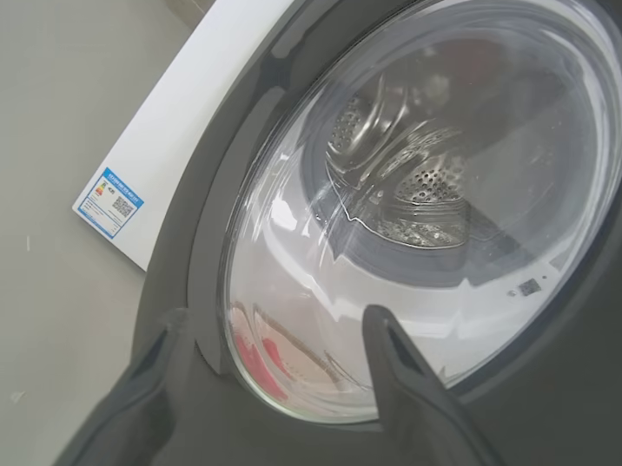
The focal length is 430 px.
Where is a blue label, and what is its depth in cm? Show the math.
Location: (109, 202)
Endpoints: (90, 188), (129, 221)
Span in the image = √((129 - 90)² + (221 - 188)²) = 51 px
Physical span ≈ 7.6 cm
Depth = focal length · physical span / span in the image = 430 · 7.6 / 51 = 64.1 cm
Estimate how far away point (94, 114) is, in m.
0.856
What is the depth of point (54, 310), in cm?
61.7
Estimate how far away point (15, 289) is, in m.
0.595
